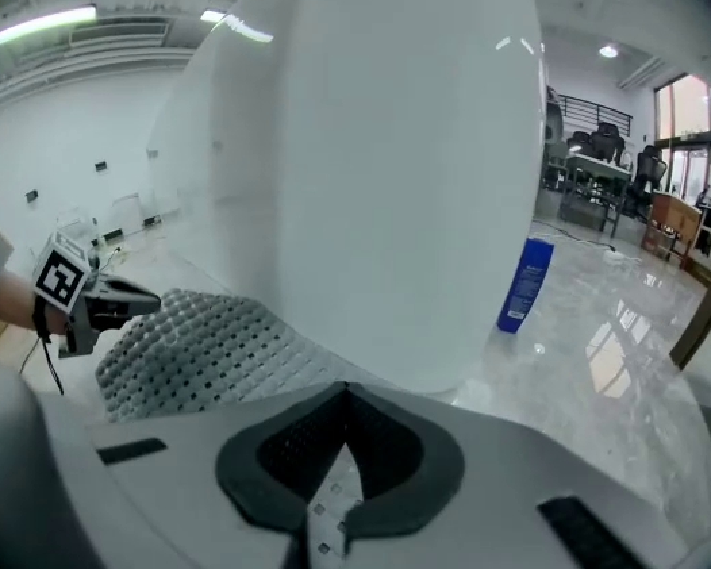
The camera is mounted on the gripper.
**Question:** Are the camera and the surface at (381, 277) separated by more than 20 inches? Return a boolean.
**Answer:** False

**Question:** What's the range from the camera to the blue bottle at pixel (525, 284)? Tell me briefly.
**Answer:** Around 11.1 inches.

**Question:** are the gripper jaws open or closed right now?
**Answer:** The jaws look closed at the tips, gripping part of the mat.

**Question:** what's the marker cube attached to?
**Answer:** the handheld device at the person's wrist

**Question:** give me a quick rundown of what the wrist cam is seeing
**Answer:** A large, smooth white surface fills the middle of the view, with a bumpy grey mat at its lower left and a blue bottle to its right. On the left, a hand holds or wears a device with a black-and-white marker cube. The background is a bright room with a shiny floor, and desks and chairs on the right.

